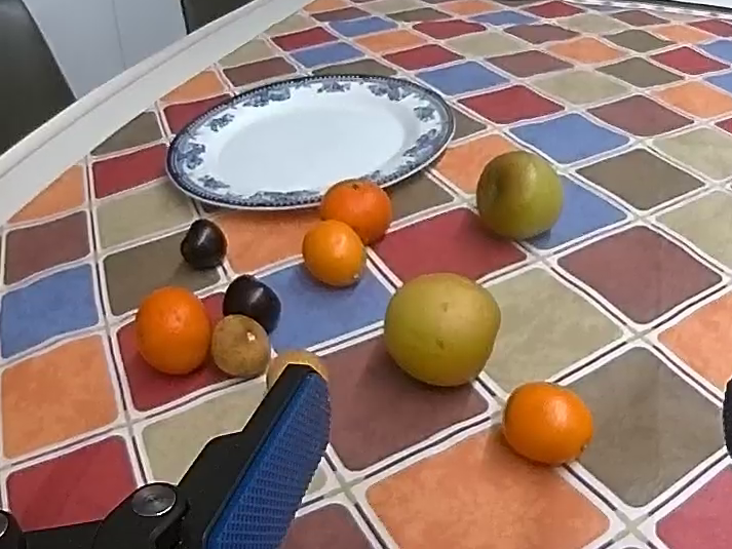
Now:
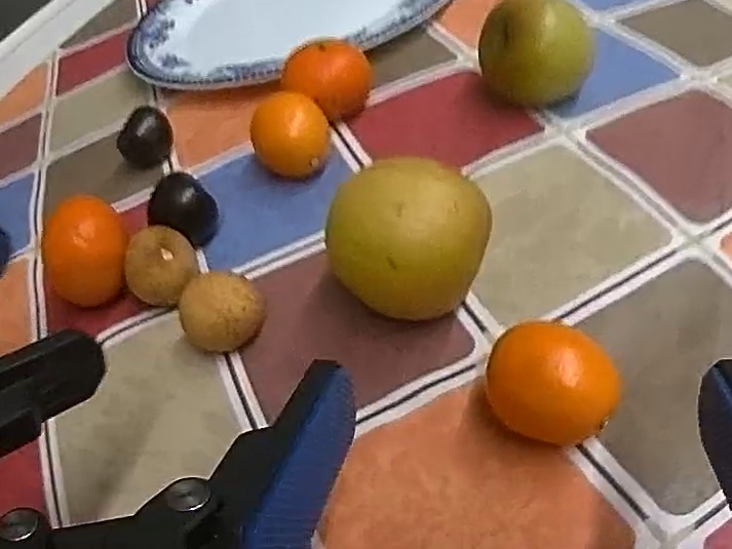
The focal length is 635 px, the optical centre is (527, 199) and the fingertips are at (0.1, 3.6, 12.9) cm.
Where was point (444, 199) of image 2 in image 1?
[473, 301]
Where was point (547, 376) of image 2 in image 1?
[547, 418]
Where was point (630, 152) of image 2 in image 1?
[590, 274]
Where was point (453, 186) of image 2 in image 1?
[477, 293]
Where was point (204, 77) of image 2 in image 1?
[246, 199]
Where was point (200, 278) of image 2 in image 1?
[285, 354]
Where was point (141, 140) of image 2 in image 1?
[201, 247]
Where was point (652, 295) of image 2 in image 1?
[609, 372]
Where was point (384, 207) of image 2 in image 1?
[433, 306]
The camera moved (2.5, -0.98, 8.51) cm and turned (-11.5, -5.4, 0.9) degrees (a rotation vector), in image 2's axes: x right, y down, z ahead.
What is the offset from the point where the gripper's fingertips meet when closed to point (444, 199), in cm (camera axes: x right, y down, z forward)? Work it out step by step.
Same point in image 1: (473, 301)
Lens distortion: small
Corrected for the turn = (473, 301) rotated by (11.5, 5.4, -0.9) degrees = (534, 173)
Parallax in x = 534 - 444 = 90 px
Pixels from centre = 534 - 527 = 7 px
Depth = (focal length * move right - pixels from centre * move ahead) / parallax = (635 * 2.5 - 7 * 8.51) / 90 = (1587.5 - 59.57) / 90 = 1527.93 / 90 = 17.0 cm
Right of the camera = (x - centre x) * depth / focal length = (444 - 527) * 17.0 / 635 = -2.2 cm
Down from the camera = (y - centre y) * depth / focal length = (199 - 199) * 17.0 / 635 = 0.0 cm
Offset = (right, down, depth) - fingertips = (-2.2, 0.0, 17.0) - (0.1, 3.6, 12.9) = (-2.3, -3.6, 4.1) cm
Is that point where the fingertips would close? no
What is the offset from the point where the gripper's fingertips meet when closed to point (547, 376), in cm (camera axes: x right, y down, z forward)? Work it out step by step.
Same point in image 1: (547, 418)
Lens distortion: small
Corrected for the turn = (547, 418) rotated by (11.5, 5.4, -0.9) degrees = (607, 283)
Parallax in y = 283 - 376 = -93 px
Pixels from centre = 283 - 199 = 84 px
Depth = (focal length * move down - pixels from centre * move ahead) / parallax = (635 * (-0.98) - 84 * 8.51) / (-93) = (-622.3 - 714.84) / (-93) = -1337.14 / (-93) = 14.4 cm
Right of the camera = (x - centre x) * depth / focal length = (547 - 527) * 14.4 / 635 = 0.5 cm
Down from the camera = (y - centre y) * depth / focal length = (376 - 199) * 14.4 / 635 = 4.0 cm
Offset = (right, down, depth) - fingertips = (0.5, 4.0, 14.4) - (0.1, 3.6, 12.9) = (0.4, 0.4, 1.5) cm
Is that point where the fingertips would close? maybe
